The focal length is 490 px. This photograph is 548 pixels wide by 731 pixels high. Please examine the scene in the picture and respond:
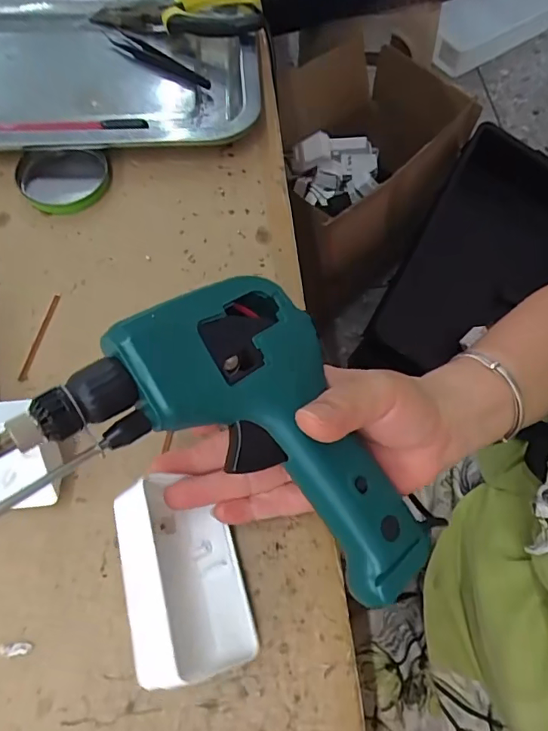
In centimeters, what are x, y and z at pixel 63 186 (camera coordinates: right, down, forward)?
(-16.9, -14.4, 39.7)

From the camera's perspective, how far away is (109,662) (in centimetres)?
24.8

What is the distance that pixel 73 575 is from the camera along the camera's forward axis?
263mm

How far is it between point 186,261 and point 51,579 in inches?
8.43

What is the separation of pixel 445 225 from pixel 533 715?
821 millimetres

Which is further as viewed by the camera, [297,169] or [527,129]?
[527,129]

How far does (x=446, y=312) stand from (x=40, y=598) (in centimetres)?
96.0

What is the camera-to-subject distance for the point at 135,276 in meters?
0.345

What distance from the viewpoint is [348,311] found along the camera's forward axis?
1283 millimetres

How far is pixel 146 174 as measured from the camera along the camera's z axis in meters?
0.383

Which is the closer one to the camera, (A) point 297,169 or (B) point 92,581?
(B) point 92,581

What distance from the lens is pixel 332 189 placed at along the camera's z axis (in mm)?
1056

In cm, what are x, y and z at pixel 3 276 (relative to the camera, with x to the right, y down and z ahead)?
(-18.6, -6.1, 34.0)

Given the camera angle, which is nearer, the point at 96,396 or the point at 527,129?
the point at 96,396

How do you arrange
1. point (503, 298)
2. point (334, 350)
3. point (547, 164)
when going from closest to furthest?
1. point (547, 164)
2. point (503, 298)
3. point (334, 350)

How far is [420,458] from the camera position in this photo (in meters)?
0.257

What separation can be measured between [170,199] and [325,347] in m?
0.841

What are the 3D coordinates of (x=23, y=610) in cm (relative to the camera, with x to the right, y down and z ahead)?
(-12.9, 12.7, 25.6)

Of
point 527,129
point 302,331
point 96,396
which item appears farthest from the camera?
point 527,129

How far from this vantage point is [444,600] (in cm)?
38.1

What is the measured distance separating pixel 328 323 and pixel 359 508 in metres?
0.989

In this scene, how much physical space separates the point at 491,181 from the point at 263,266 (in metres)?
0.794

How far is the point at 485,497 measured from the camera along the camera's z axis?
0.380 metres
